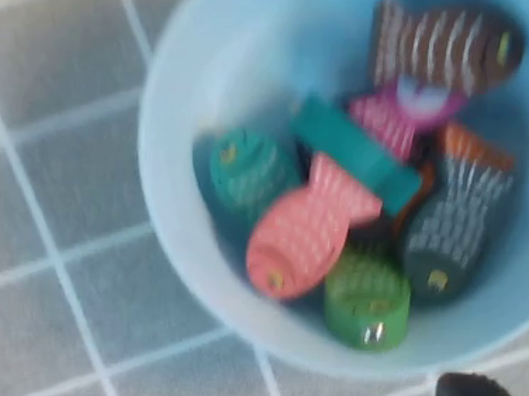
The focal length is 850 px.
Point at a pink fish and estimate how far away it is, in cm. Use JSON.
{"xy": [296, 243], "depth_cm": 22.8}
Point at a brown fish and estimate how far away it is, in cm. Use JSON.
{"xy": [464, 51], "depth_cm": 22.3}
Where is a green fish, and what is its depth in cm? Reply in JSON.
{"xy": [367, 292], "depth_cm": 22.4}
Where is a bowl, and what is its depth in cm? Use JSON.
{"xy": [258, 40], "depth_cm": 24.4}
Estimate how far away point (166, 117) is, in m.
0.216
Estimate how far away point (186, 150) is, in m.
0.235
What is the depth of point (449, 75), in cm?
22.3
